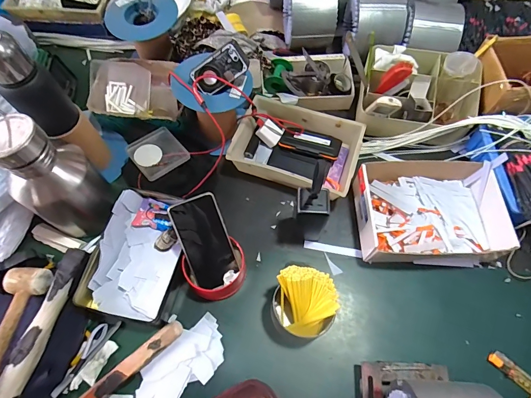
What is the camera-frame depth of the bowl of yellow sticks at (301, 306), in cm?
54.4
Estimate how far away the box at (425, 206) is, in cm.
62.7
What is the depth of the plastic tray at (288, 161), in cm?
69.3
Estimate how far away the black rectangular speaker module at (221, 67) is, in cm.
60.9
